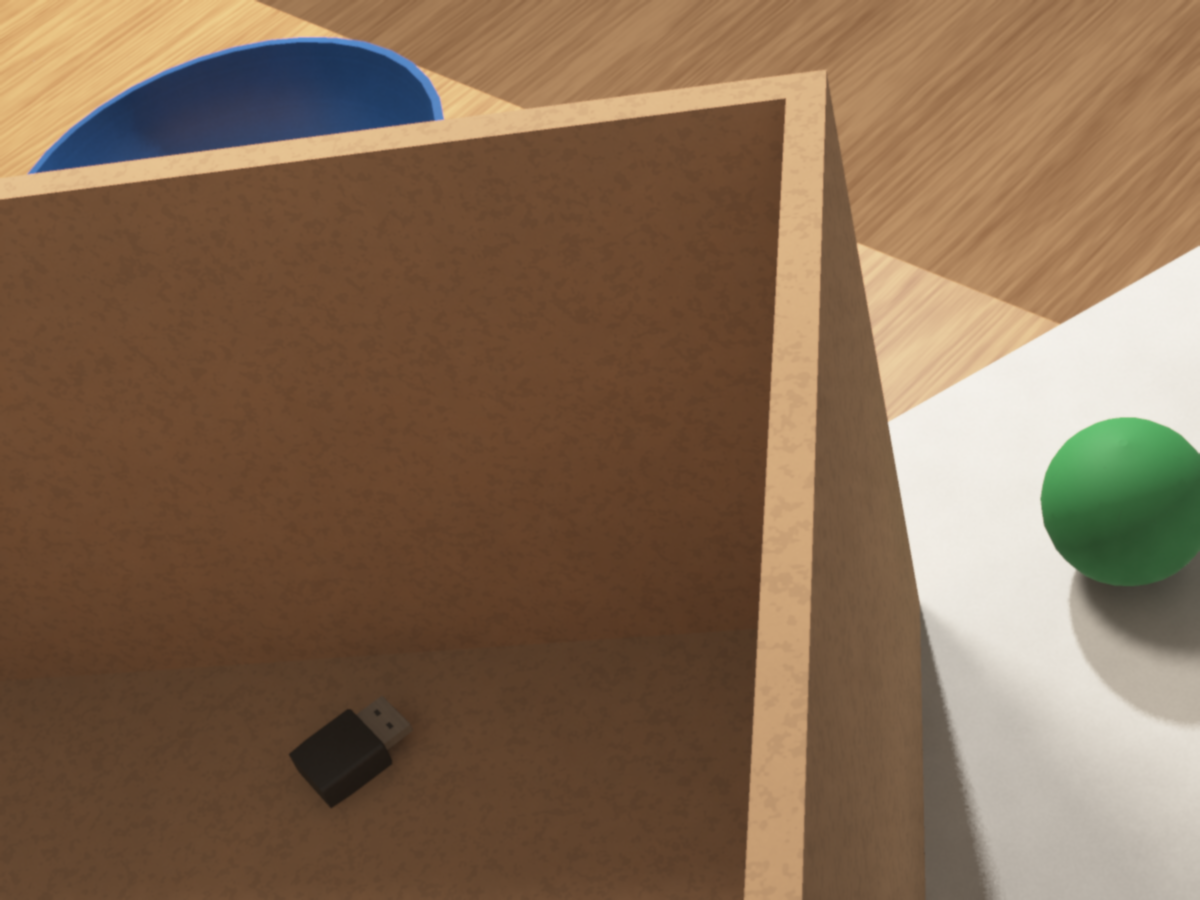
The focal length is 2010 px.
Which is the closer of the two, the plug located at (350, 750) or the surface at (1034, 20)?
The plug located at (350, 750)
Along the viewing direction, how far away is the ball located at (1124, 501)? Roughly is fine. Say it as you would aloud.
Four hundred eighty-eight millimetres
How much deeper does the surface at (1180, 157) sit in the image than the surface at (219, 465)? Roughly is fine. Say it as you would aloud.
One thousand fifty millimetres
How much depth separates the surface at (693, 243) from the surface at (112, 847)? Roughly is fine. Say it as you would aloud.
Ninety millimetres
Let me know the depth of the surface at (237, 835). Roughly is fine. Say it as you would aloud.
Five hundred twenty-two millimetres
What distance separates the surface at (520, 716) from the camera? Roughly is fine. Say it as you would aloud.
Five hundred twenty-eight millimetres
